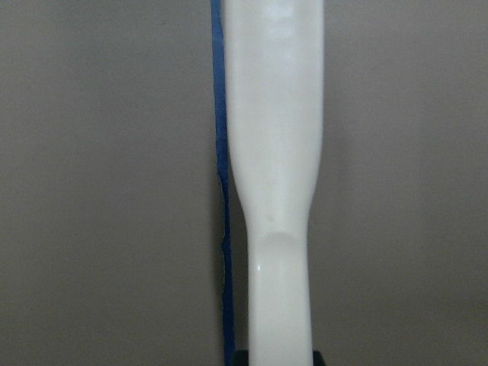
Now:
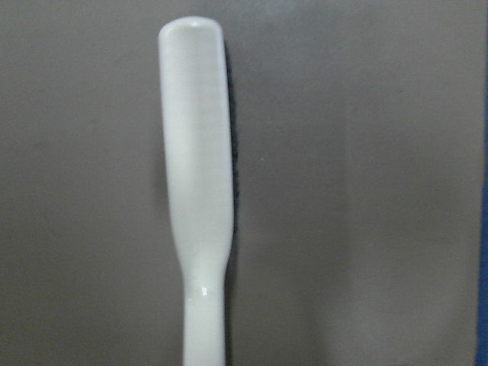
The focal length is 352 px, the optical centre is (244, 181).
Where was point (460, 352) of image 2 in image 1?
out of view
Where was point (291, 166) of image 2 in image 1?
out of view
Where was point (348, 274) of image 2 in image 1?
out of view
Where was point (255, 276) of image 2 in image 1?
out of view
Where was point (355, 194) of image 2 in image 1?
out of view
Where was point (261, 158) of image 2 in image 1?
out of view
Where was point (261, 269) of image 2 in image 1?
out of view
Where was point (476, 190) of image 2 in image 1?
out of view
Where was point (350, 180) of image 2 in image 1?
out of view
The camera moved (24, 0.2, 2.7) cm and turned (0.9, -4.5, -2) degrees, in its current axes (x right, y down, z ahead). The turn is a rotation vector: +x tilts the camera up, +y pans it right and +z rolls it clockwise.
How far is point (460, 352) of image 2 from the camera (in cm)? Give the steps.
In image 1: out of view, so can't triangulate
Depth by eye ≈ 25.8 cm
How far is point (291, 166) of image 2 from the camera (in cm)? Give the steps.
In image 1: out of view, so can't triangulate
Depth by eye ≈ 26.2 cm
